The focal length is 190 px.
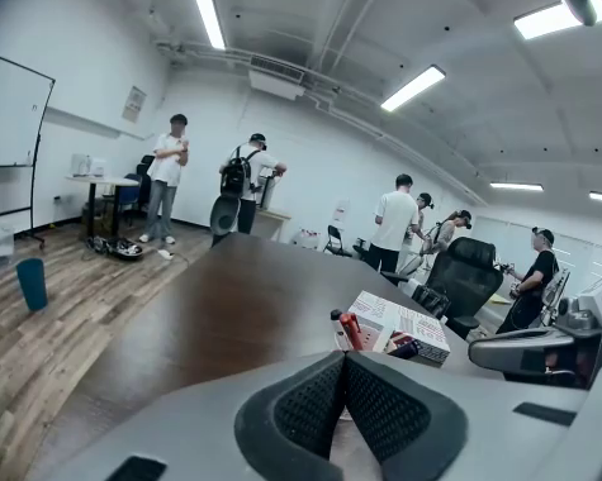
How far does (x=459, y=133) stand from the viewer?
2.862 metres

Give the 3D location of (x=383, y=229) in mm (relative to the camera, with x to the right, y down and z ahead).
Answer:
(895, -130, 1969)

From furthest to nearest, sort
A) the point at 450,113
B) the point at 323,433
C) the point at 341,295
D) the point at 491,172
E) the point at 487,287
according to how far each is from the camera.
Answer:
the point at 491,172
the point at 450,113
the point at 487,287
the point at 341,295
the point at 323,433

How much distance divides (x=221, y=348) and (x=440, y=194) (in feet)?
17.465

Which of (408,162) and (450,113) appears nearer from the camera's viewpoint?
(450,113)

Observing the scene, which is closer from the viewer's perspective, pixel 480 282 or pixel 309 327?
pixel 309 327

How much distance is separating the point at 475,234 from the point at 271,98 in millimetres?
5786

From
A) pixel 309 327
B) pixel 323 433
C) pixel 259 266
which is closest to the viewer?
pixel 323 433

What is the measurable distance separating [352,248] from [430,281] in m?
2.822

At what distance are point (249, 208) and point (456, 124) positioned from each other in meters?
4.062

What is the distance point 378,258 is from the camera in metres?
2.034

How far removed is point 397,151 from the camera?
12.077 feet

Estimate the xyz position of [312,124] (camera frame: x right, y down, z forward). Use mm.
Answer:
(147, -2288, 3530)

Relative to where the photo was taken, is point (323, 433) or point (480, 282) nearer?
point (323, 433)

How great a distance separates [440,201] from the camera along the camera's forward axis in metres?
4.003

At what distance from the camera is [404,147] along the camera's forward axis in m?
3.340

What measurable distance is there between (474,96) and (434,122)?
108.6 centimetres

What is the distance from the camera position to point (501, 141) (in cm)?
228.9

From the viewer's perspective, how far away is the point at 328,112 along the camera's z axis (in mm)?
3261

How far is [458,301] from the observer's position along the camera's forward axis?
35.61 inches

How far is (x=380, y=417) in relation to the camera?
0.058m

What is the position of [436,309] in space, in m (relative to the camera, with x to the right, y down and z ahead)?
(0.796, 0.412, 0.909)

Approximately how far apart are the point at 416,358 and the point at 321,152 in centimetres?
387.6
